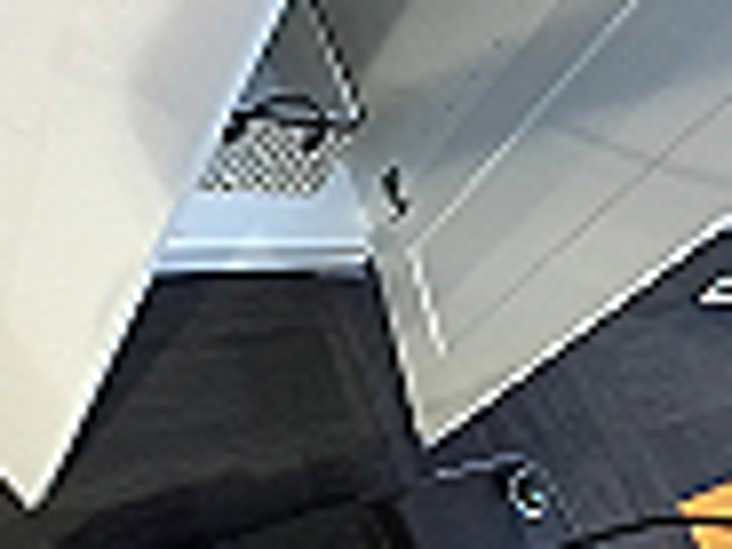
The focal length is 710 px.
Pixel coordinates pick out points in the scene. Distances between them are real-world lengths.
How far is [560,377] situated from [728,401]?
20.31 inches

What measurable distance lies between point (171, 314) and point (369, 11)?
0.615 meters

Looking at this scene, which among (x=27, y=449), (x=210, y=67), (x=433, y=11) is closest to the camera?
(x=210, y=67)

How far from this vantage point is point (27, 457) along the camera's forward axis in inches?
29.73

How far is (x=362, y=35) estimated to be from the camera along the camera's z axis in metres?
1.275

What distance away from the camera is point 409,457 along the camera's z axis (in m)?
1.180

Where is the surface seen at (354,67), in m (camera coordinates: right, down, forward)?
(-0.019, -0.372, 1.299)

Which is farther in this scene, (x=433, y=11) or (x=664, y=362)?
(x=664, y=362)

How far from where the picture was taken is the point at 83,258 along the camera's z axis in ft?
1.756

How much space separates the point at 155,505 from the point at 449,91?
720 mm

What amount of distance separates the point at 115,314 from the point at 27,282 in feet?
0.353

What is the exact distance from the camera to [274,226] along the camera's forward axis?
1.203 m

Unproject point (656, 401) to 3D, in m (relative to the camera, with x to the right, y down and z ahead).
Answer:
(0.631, 0.277, 1.496)

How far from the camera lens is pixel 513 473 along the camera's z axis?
89.0 cm

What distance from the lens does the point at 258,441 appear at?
1066 mm

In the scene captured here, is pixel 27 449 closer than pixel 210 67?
No

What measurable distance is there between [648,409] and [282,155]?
0.930m

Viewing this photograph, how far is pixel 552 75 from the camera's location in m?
0.929

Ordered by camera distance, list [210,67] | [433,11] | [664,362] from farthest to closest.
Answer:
[664,362] → [433,11] → [210,67]

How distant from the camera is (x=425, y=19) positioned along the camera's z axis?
1.134 m

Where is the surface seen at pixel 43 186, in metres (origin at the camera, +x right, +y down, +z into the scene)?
(-0.225, -0.061, 0.526)

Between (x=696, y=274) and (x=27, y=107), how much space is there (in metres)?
1.787
